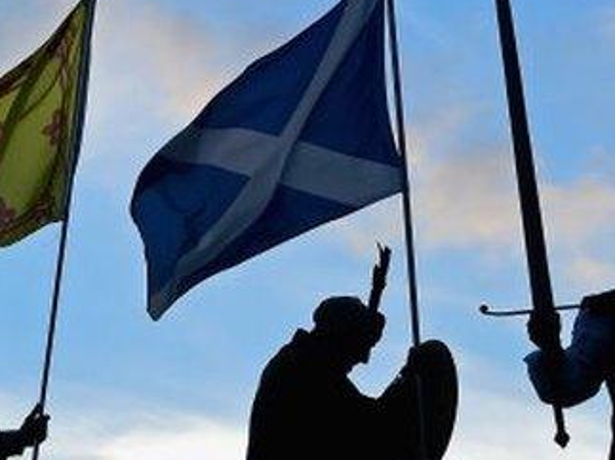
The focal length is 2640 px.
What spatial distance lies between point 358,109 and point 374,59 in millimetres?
341

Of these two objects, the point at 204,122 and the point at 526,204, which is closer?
the point at 526,204

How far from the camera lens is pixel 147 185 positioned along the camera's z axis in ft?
45.7

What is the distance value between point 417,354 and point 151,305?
1759 millimetres

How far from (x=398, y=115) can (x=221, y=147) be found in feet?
3.21

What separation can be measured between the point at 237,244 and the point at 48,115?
1.44 metres

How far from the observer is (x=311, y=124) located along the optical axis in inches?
539

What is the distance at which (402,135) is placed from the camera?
44.2 feet

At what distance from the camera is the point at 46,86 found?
14.4 metres

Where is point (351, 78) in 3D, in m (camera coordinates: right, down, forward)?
(0.23, -0.79, 13.82)

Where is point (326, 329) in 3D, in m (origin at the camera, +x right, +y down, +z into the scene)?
(0.09, 0.47, 12.44)

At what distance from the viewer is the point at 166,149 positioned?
13971 millimetres

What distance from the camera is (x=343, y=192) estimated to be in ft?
44.3

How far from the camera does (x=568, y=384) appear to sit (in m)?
10.8

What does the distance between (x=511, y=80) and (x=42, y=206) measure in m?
3.60

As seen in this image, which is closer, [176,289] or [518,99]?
[518,99]

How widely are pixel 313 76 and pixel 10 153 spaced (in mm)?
1762

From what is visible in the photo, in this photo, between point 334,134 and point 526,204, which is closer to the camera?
point 526,204

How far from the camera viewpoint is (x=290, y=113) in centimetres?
1374

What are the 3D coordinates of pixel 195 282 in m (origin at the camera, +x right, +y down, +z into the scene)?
(-0.58, 0.27, 13.62)

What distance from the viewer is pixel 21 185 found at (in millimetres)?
14233
